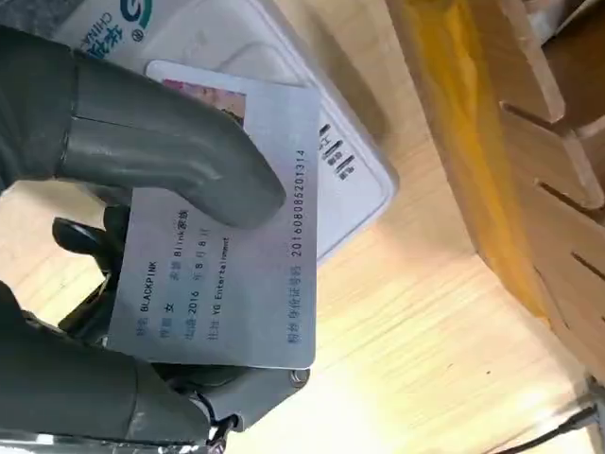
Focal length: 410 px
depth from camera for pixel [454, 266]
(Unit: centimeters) 25.5cm.
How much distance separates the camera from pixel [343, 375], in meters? 0.280m.
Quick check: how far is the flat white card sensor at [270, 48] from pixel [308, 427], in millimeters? 263mm.
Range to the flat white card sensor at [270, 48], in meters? 0.140m.
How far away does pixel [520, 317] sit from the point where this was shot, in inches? 12.0in.
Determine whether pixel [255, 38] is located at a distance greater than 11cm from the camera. Yes.
